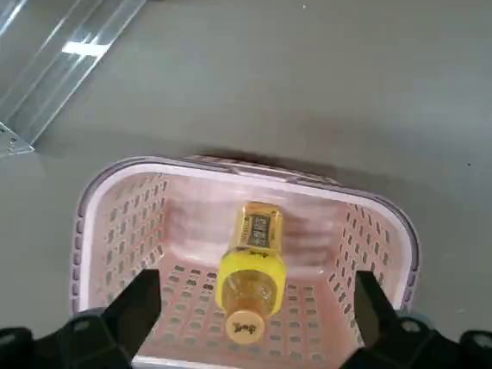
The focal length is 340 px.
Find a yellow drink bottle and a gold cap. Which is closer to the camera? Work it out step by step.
Yellow drink bottle: pixel (252, 272), depth ≈ 28.5 cm
Gold cap: pixel (244, 323), depth ≈ 24.7 cm
Comparison: 24.7 < 28.5
Closer to the camera: gold cap
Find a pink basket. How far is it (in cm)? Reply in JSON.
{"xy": [158, 213], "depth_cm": 42.3}
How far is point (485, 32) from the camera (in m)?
0.420
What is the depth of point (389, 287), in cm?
31.1
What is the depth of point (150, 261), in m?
0.415
